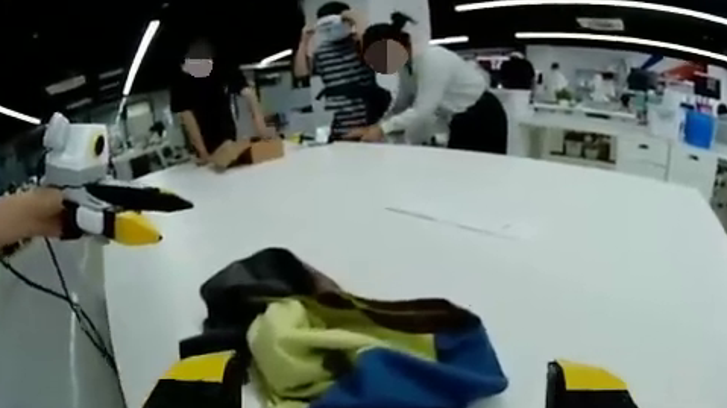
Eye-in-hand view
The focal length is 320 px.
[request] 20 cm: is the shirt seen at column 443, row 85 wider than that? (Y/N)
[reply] Y.
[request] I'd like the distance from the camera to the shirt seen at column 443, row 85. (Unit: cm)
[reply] 140.3 cm.
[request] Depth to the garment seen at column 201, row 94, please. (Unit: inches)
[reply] 52.4 in.
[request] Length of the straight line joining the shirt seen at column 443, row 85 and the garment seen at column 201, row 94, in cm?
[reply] 119.3 cm.
